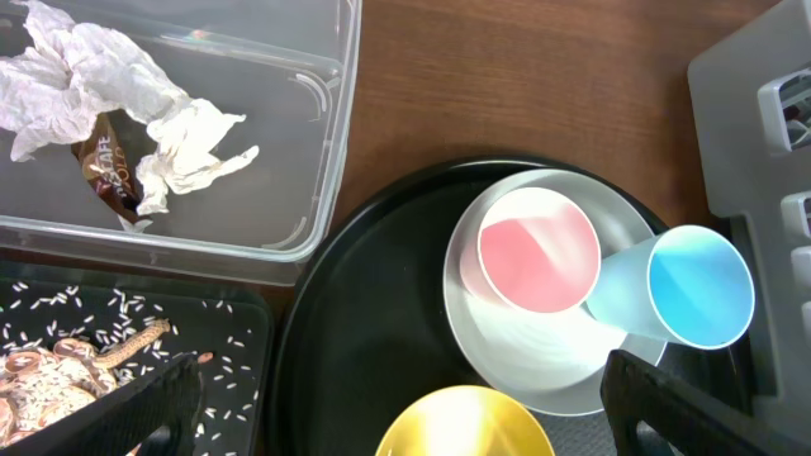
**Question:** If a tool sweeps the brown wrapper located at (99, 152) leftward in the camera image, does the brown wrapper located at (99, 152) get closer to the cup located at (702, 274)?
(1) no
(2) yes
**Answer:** (1)

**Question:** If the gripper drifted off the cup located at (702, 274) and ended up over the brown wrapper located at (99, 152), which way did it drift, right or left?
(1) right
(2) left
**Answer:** (2)

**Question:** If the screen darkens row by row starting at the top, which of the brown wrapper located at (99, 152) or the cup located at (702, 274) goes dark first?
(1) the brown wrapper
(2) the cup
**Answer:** (1)

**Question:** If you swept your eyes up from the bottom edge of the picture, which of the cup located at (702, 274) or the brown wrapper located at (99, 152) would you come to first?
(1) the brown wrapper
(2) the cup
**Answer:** (2)

